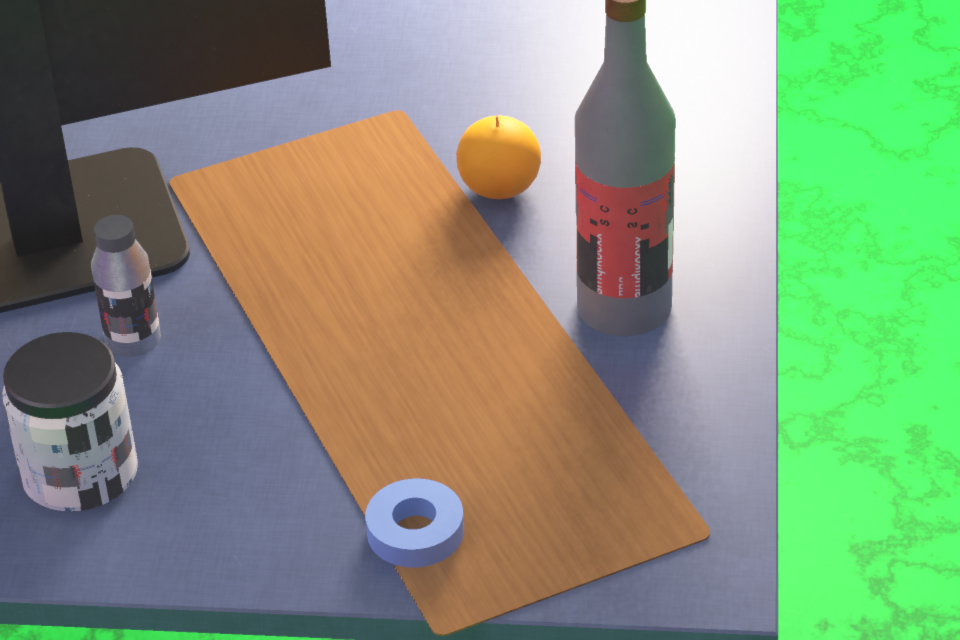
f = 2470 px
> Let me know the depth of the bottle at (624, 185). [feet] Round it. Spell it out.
six feet
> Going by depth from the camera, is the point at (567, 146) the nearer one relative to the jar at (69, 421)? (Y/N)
N
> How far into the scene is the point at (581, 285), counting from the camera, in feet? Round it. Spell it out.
six feet
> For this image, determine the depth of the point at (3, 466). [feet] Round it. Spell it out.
six feet
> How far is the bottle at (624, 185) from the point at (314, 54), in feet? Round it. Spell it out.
one foot
